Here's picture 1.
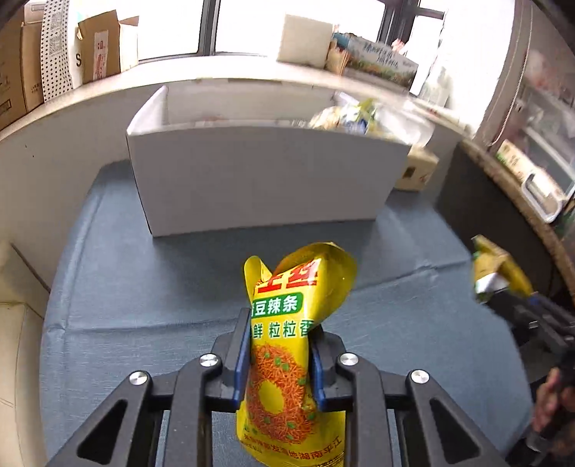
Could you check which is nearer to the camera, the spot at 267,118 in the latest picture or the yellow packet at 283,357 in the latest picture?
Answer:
yellow packet at 283,357 in the latest picture
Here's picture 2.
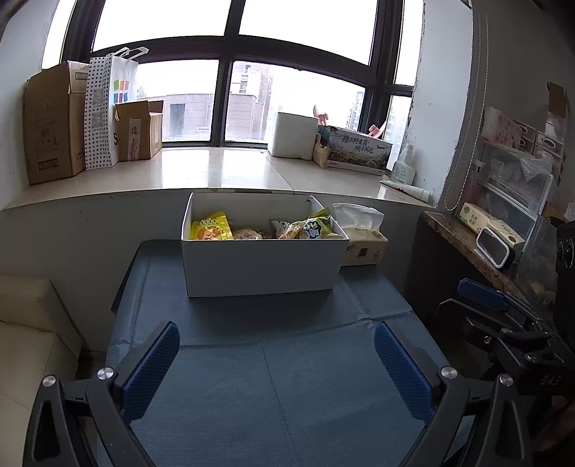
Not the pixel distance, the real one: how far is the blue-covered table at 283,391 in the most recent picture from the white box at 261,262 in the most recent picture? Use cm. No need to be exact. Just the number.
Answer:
21
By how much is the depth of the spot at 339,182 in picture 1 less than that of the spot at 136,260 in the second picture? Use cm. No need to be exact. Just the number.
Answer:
20
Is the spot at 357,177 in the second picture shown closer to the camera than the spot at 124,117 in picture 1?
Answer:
No
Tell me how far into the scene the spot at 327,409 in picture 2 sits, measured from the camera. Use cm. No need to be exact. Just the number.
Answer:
25
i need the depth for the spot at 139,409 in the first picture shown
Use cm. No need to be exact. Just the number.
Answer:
4
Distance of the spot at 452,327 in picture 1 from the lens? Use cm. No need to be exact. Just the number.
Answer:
21
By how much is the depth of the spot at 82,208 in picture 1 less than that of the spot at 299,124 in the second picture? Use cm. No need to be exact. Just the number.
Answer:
60
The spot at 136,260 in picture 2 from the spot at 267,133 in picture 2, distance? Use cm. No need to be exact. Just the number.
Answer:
83
